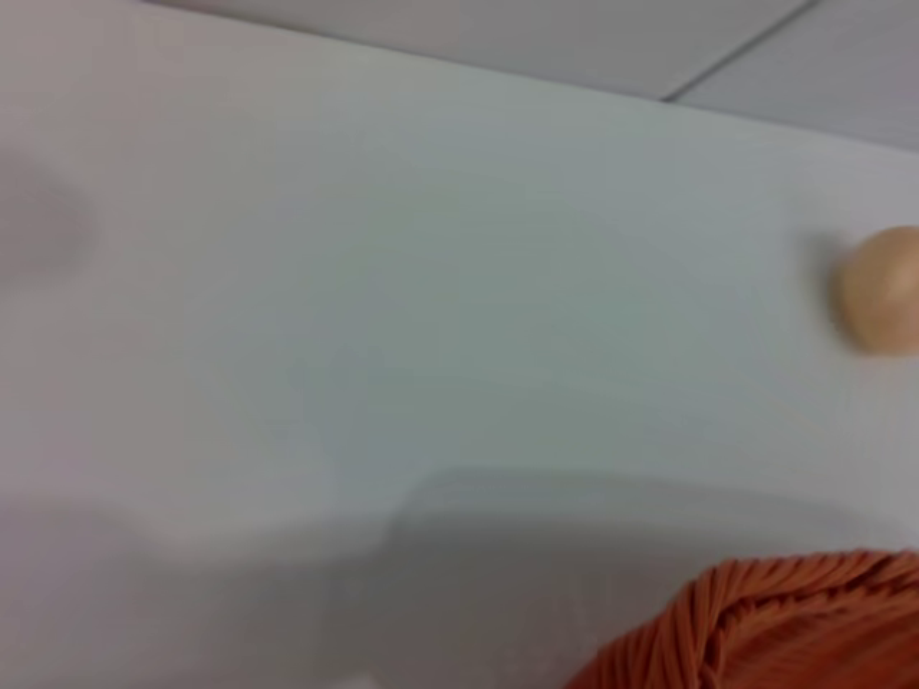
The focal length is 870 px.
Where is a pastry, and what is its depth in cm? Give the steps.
Location: (882, 290)
Endpoints: (878, 234), (878, 352)
Size in the image = 352 - 234 = 118 px
Physical size ≈ 5.6 cm
Depth = focal length * physical size / size in the image = 870 * 5.6 / 118 = 41.3 cm
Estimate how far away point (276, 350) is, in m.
0.256
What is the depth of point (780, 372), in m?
0.380
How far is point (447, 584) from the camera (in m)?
0.262
